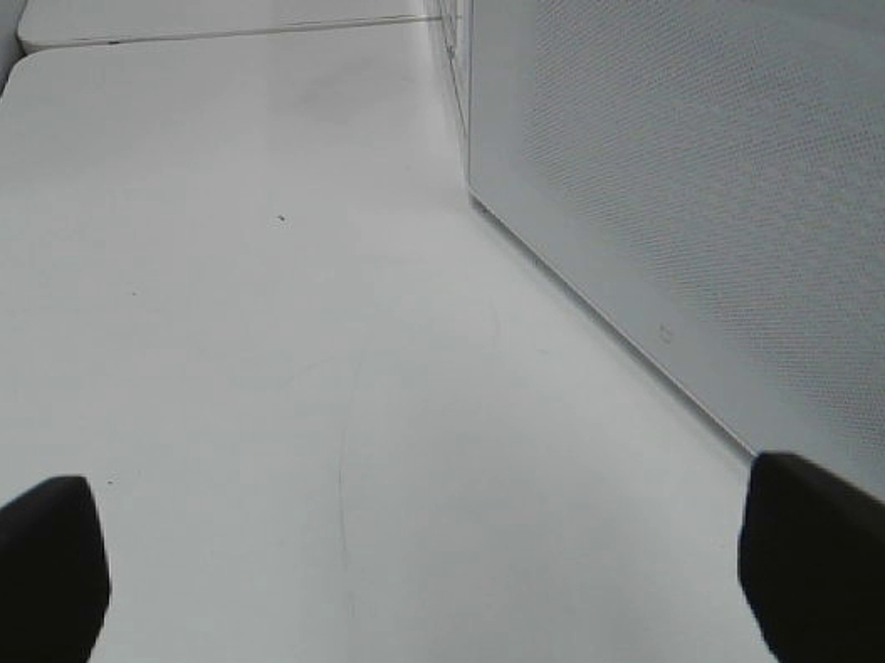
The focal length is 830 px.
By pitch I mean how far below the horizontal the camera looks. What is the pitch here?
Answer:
48 degrees
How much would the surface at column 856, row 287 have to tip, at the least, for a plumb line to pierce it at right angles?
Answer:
89 degrees
